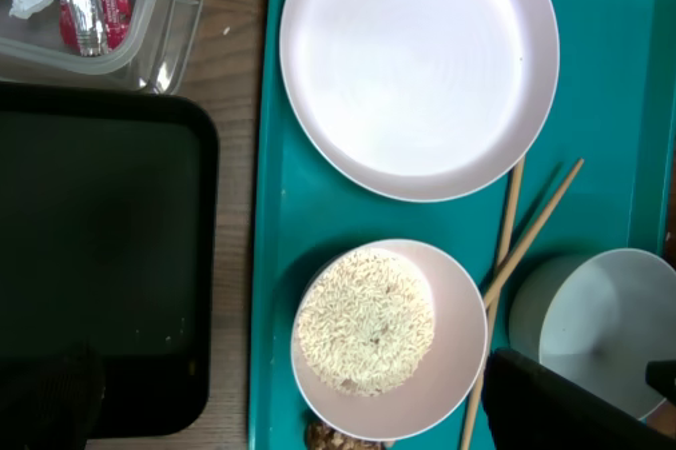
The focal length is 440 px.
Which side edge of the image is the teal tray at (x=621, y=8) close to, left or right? right
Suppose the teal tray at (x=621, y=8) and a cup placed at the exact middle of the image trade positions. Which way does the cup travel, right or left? right
